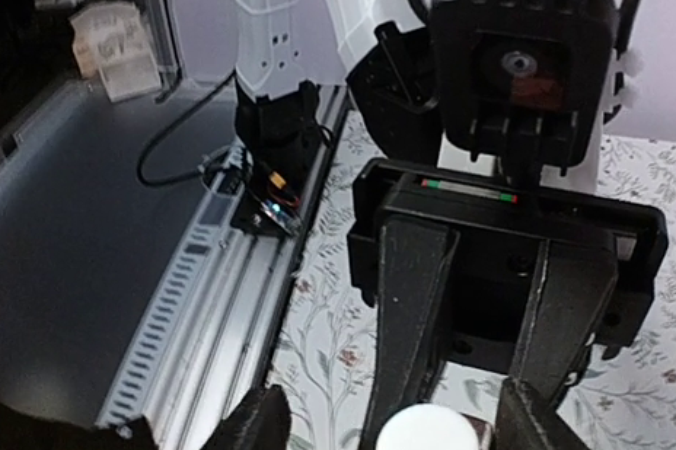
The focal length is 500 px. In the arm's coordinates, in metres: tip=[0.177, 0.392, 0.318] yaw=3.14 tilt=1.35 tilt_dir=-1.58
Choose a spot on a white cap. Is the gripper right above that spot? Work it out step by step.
White cap: at (427, 447)
Where the gripper would land: (387, 426)
Gap right in the image ≈ 0.005 m
Gap up in the image ≈ -0.017 m
Image right, in the arm's axes = (cos(yaw), sin(yaw)) = (cos(3.14), sin(3.14)) = (-1.000, 0.002)
Image up, in the arm's axes = (-sin(yaw), cos(yaw)) = (-0.002, -1.000)
Move = gap right * image right + gap up * image up = 0.005 * (-1.000, 0.002) + (-0.017) * (-0.002, -1.000) = (-0.005, 0.017) m
Target = tip + move = (0.177, 0.392) + (-0.005, 0.017) = (0.172, 0.409) m
Distance to move = sqrt((-0.005)^2 + 0.017^2) = 0.018 m
Lined up (within 0.02 m)? 0.018 < 0.02, so yes
